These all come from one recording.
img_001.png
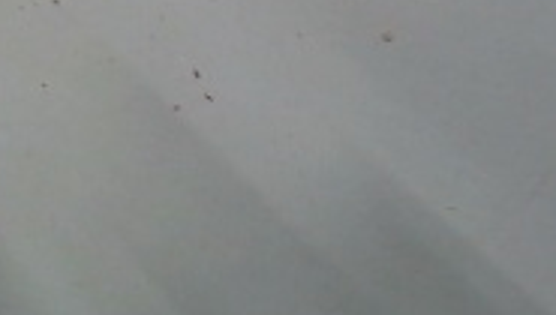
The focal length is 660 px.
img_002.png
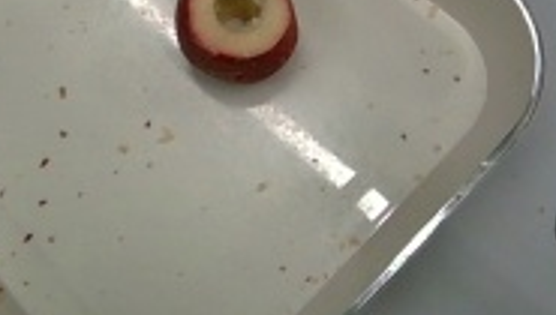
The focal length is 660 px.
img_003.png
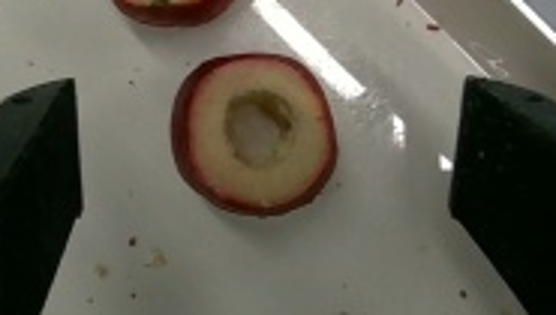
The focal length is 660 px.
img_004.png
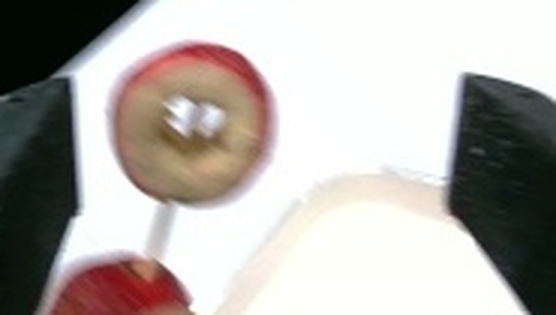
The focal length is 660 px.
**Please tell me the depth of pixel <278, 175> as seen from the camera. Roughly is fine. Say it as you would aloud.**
Three hundred twenty-seven millimetres

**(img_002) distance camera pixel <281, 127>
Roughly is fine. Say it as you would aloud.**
One hundred sixty-eight millimetres

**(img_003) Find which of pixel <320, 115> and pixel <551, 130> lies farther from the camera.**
Pixel <320, 115>

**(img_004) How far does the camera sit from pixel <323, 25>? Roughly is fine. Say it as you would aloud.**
Four hundred twenty-two millimetres

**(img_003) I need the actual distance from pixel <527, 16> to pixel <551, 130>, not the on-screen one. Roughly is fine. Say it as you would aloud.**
Forty-two millimetres

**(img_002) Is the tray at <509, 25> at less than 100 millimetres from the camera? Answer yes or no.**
No

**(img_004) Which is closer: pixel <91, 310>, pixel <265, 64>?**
Pixel <91, 310>

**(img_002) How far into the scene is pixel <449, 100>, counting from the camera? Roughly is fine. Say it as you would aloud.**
One hundred sixty-eight millimetres

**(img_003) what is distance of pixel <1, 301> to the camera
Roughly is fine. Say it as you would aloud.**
Sixty-seven millimetres

